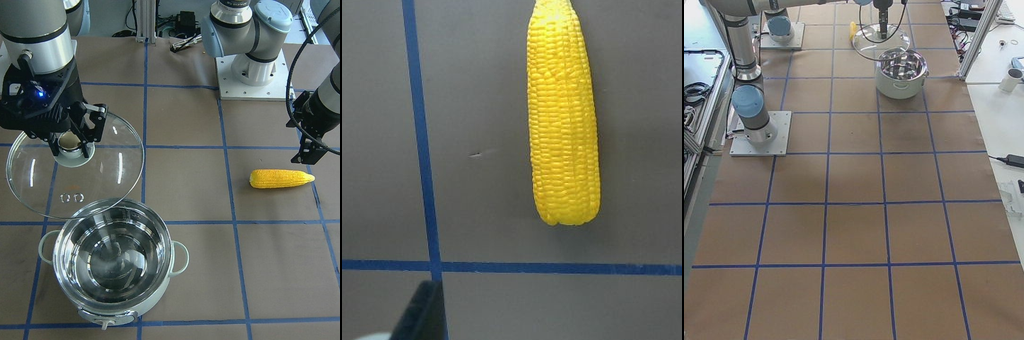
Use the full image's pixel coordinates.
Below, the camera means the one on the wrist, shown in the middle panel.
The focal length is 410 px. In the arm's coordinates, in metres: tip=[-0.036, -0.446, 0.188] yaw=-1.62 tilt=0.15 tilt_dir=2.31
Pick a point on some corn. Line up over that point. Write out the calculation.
Corn: pixel (563, 120)
Where the gripper would land: (571, 181)
Offset right in the picture ≈ -0.007 m
Offset up in the picture ≈ 0.043 m
Picture right, in the arm's axes = (cos(yaw), sin(yaw)) = (cos(-1.62), sin(-1.62)) = (-0.049, -0.999)
Picture up, in the arm's axes = (-sin(yaw), cos(yaw)) = (0.999, -0.049)
Move = offset right × picture right + offset up × picture up = -0.007 × (-0.049, -0.999) + 0.043 × (0.999, -0.049) = (0.043, 0.005) m
New position = tip + move = (-0.036, -0.446) + (0.043, 0.005) = (0.007, -0.441) m
Distance to move = √(0.043² + 0.005²) = 0.043 m
Lined up already (within 0.02 m)? 0.043 ≥ 0.02, so no
